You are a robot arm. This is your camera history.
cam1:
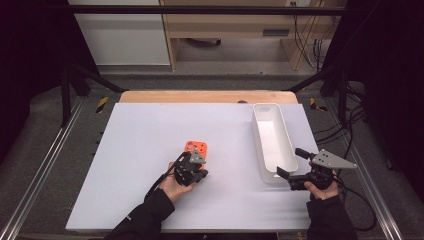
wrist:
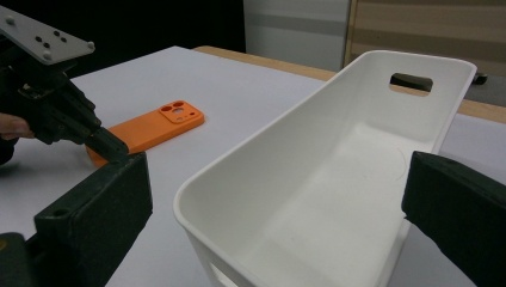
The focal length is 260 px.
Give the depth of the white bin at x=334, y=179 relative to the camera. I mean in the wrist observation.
25.6 centimetres
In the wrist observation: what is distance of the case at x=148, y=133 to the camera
33.8 centimetres
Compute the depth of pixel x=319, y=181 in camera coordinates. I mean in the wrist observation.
25.7 centimetres
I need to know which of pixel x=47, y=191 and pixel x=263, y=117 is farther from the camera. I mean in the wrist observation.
pixel x=263, y=117
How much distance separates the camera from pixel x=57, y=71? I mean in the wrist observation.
24.2 centimetres
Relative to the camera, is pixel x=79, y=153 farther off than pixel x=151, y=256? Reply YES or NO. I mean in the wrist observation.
YES
